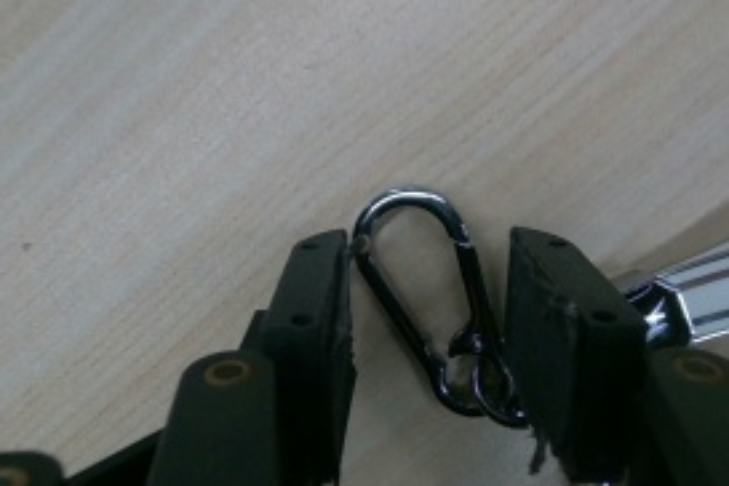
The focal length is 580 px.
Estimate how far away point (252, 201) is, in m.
0.113
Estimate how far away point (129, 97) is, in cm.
11.1
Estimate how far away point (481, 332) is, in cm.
11.4
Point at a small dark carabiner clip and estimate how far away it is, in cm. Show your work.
Position in the image: (490, 401)
Opposite edges: (388, 191), (483, 414)
Span in the image = √((483 − 388)² + (414 − 191)²) = 242 px
True span ≈ 4.9 cm
Depth = focal length × true span ÷ span in the image = 580 × 4.9 ÷ 242 = 11.7 cm
